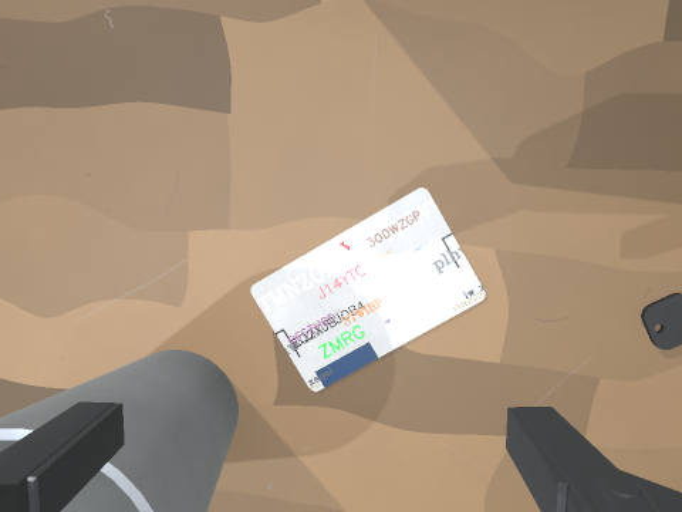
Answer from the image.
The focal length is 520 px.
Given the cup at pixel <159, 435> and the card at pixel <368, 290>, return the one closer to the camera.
The cup

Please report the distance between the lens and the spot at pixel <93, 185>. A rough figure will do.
22 cm

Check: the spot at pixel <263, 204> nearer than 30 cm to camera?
Yes

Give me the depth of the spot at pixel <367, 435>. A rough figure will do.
23 cm

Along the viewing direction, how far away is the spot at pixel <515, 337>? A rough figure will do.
22 cm

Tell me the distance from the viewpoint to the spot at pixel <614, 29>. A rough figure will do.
20 cm

